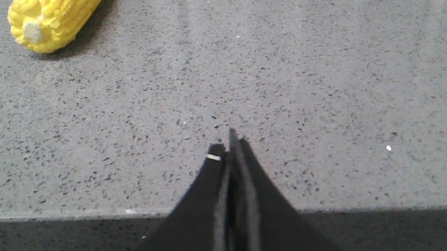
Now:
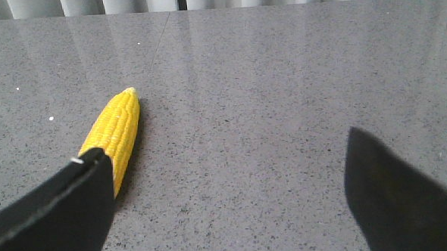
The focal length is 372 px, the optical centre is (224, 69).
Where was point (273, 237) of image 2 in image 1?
[263, 69]
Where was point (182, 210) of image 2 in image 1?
[153, 52]
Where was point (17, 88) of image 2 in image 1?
out of view
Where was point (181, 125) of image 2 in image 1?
out of view
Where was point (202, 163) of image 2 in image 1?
[181, 19]
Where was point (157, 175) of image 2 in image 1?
[127, 28]
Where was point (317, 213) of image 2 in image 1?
[318, 48]
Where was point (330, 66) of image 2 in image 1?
out of view
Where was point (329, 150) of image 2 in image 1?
[332, 4]
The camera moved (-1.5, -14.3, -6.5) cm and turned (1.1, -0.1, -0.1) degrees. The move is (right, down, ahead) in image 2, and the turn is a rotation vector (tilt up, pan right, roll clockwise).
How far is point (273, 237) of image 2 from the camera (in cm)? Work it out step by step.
Same point in image 1: (263, 69)
Lens distortion: small
With the camera's turn undone = (263, 69) rotated by (-1.1, 0.1, 0.1) degrees = (264, 76)
Shift in y = 76 - 237 = -161 px
Pixels from centre = 76 - 69 = 7 px
Depth = (focal length * move down - pixels from centre * move ahead) / shift = (372 * (-14.3) - 7 * (-6.5)) / (-161) = (-5319.6 - (-45.5)) / (-161) = -5274.1 / (-161) = 32.8 cm
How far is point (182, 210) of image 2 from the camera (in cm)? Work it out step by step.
Same point in image 1: (153, 52)
Lens distortion: small
With the camera's turn undone = (153, 52) rotated by (-1.1, 0.1, 0.1) degrees = (154, 59)
Shift in y = 59 - 210 = -151 px
Pixels from centre = 59 - 69 = -10 px
Depth = (focal length * move down - pixels from centre * move ahead) / shift = (372 * (-14.3) - (-10) * (-6.5)) / (-151) = (-5319.6 - 65) / (-151) = -5384.6 / (-151) = 35.7 cm
